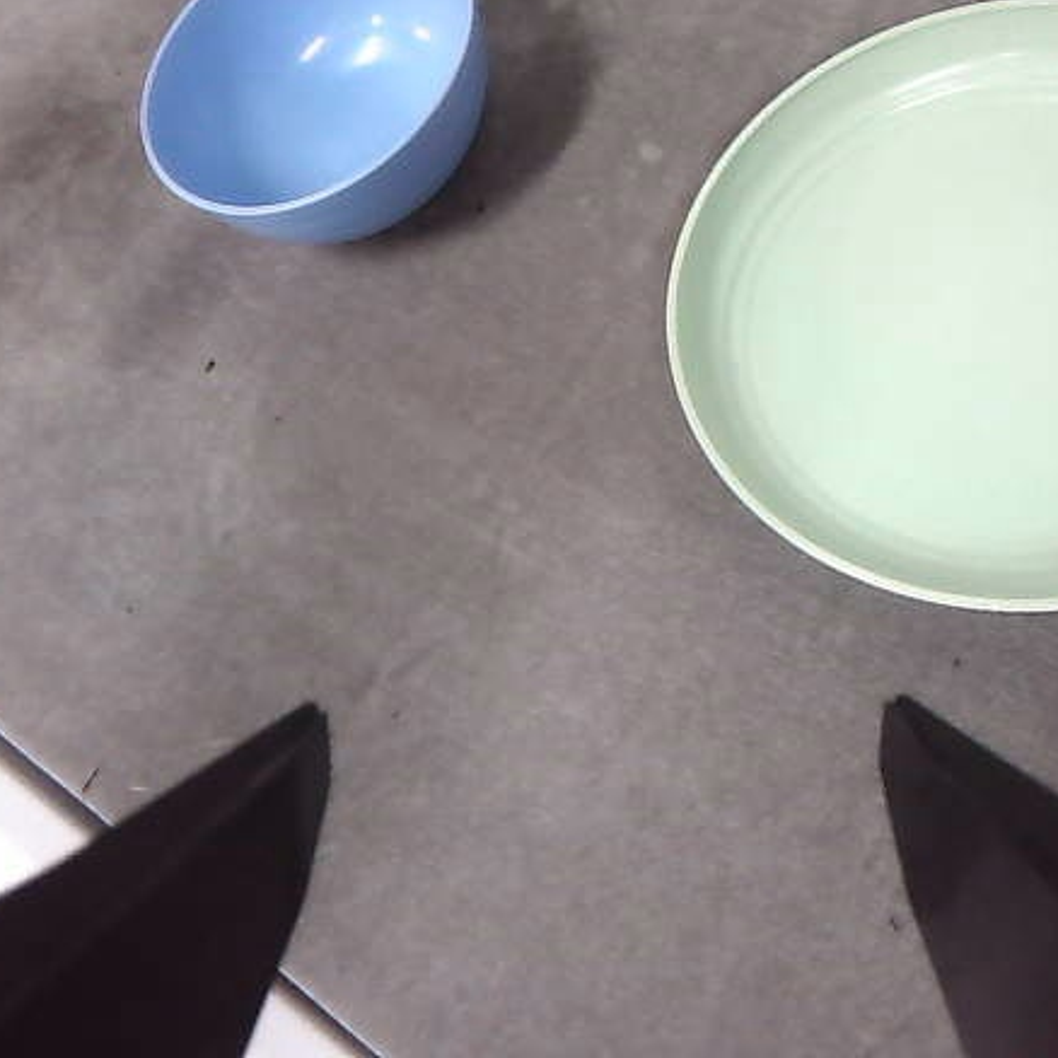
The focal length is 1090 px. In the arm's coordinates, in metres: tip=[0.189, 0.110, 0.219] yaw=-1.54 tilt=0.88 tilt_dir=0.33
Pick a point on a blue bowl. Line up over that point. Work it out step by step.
Blue bowl: at (320, 80)
Where the gripper would land: (849, 899)
Offset right in the image ≈ -0.179 m
Offset up in the image ≈ 0.315 m
Image right, in the arm's axes = (cos(yaw), sin(yaw)) = (cos(-1.54), sin(-1.54)) = (0.031, -1.000)
Image up, in the arm's axes = (-sin(yaw), cos(yaw)) = (1.000, 0.031)
Move = offset right × image right + offset up × image up = -0.179 × (0.031, -1.000) + 0.315 × (1.000, 0.031) = (0.309, 0.189) m
Goal = tip + move = (0.189, 0.110) + (0.309, 0.189) = (0.498, 0.299) m
Length of the move = √(0.309² + 0.189²) = 0.362 m
Lined up to begin with (within 0.02 m)? 0.362 ≥ 0.02, so no
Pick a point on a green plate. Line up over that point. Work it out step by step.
Green plate: at (1015, 274)
Where the gripper would land: (849, 899)
Offset right in the image ≈ 0.068 m
Offset up in the image ≈ 0.176 m
Image right, in the arm's axes = (cos(yaw), sin(yaw)) = (cos(-1.54), sin(-1.54)) = (0.031, -1.000)
Image up, in the arm's axes = (-sin(yaw), cos(yaw)) = (1.000, 0.031)
Move = offset right × image right + offset up × image up = 0.068 × (0.031, -1.000) + 0.176 × (1.000, 0.031) = (0.178, -0.063) m
Goal = tip + move = (0.189, 0.110) + (0.178, -0.063) = (0.367, 0.047) m
Length of the move = √(0.178² + (-0.063)²) = 0.189 m
Lined up to begin with (within 0.02 m)? 0.189 ≥ 0.02, so no
